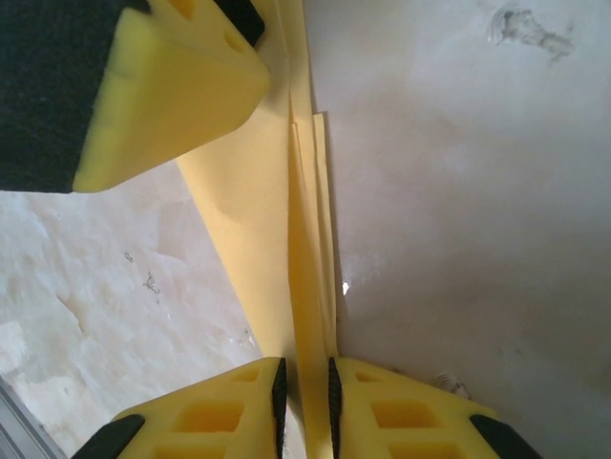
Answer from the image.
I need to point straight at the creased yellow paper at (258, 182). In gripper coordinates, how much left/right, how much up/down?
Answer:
Move 0.013 m to the left and 0.042 m up.
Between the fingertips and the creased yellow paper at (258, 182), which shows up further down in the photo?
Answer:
In the photo, the fingertips appear further down.
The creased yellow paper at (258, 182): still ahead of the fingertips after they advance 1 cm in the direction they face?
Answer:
Yes.
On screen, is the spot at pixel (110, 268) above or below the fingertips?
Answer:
The spot at pixel (110, 268) appears above the fingertips in the image.
